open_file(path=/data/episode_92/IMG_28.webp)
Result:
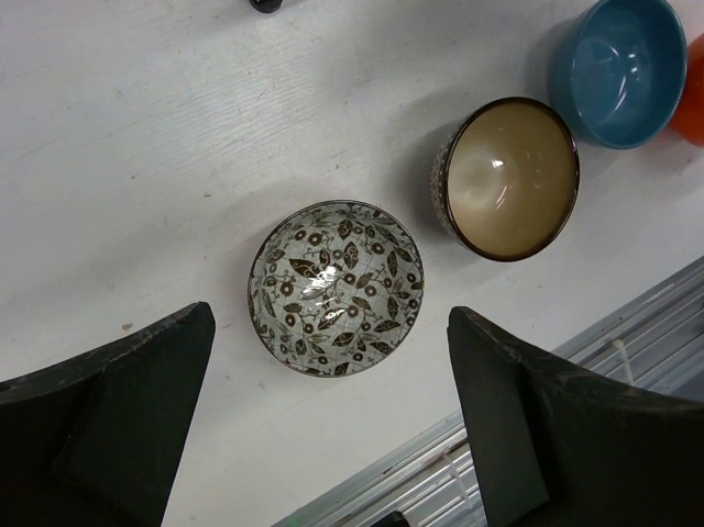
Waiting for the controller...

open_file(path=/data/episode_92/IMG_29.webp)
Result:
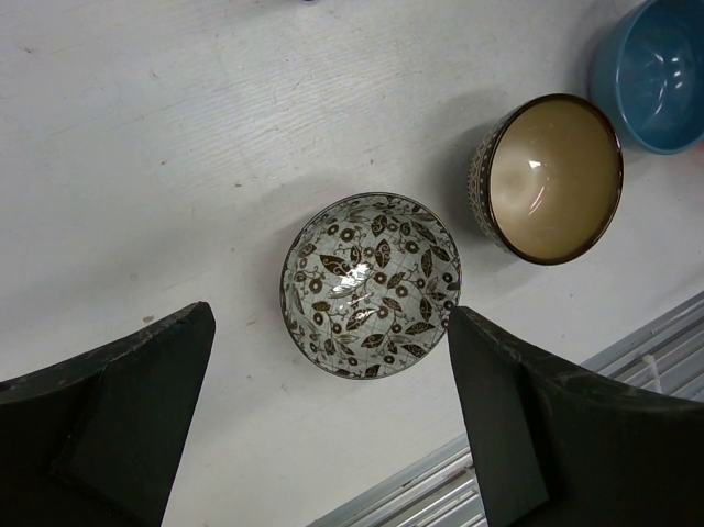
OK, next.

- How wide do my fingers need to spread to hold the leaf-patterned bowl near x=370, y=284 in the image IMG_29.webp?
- Maybe 4.6 inches.
